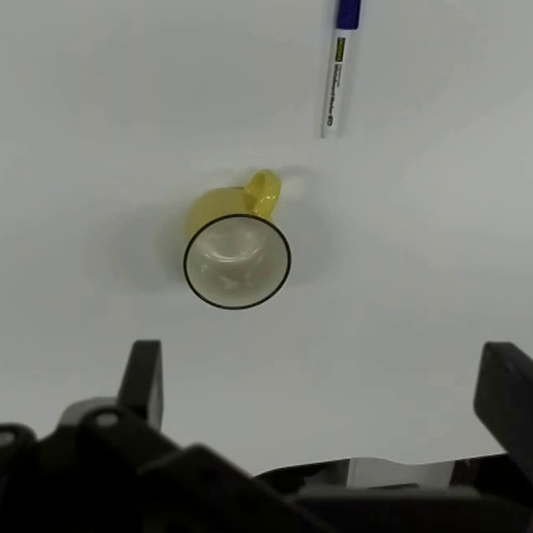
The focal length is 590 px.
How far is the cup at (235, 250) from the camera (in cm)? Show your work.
True size ≈ 11.5 cm
Edge pixels: (226, 188), (244, 308)
Size in pixels = sqrt((244 - 226)^2 + (308 - 188)^2) = 121 px
Distance from the camera = focal length * true size / size in pixels = 590 * 11.5 / 121 = 56.1 cm
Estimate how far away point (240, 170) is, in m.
0.574
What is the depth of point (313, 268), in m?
0.633
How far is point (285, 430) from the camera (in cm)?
74.7
